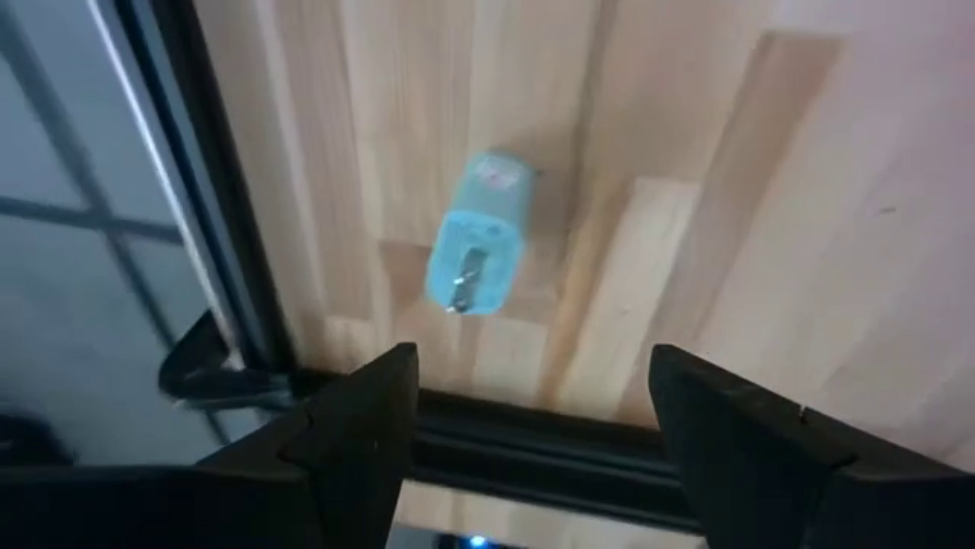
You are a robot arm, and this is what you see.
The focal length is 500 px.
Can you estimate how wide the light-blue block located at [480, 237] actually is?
That'd be about 2.9 centimeters.
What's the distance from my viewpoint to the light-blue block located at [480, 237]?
About 16.2 centimeters from the camera.
